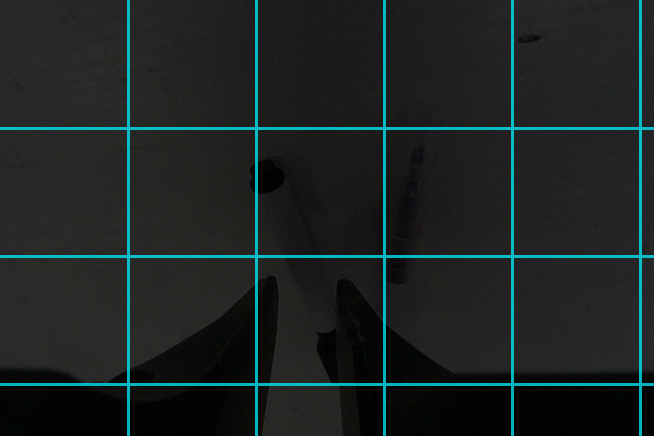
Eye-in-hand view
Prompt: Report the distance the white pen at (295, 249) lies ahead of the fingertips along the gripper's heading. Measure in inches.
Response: 0.4

